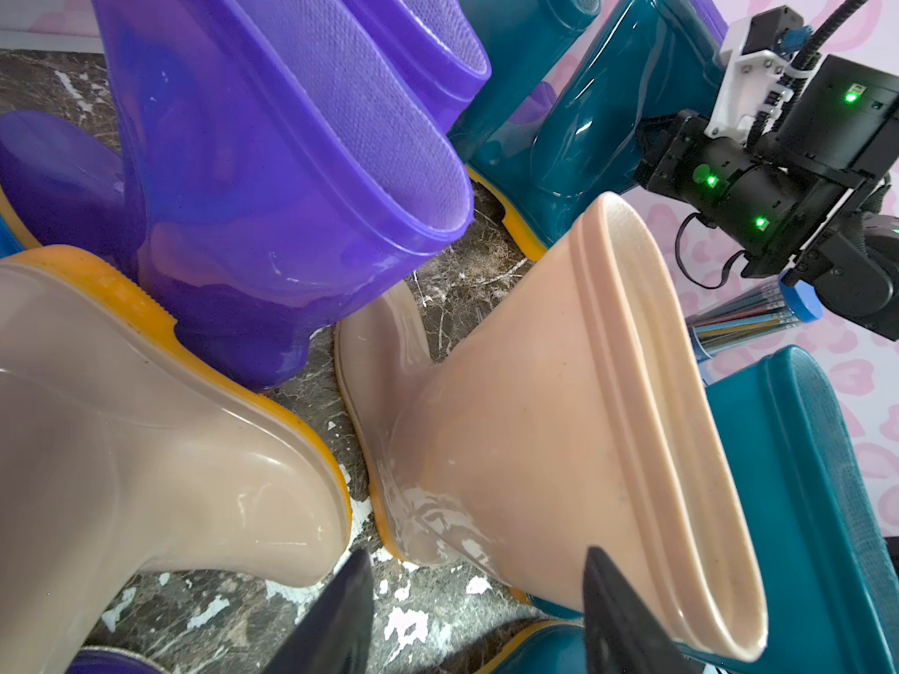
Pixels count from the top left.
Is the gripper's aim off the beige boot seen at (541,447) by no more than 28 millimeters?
nope

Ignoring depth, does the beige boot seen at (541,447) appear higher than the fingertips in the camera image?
yep

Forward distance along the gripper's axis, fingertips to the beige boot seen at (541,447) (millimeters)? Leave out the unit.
79

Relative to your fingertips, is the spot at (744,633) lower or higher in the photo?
lower

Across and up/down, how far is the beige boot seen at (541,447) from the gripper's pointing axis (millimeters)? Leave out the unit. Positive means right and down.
(29, 35)

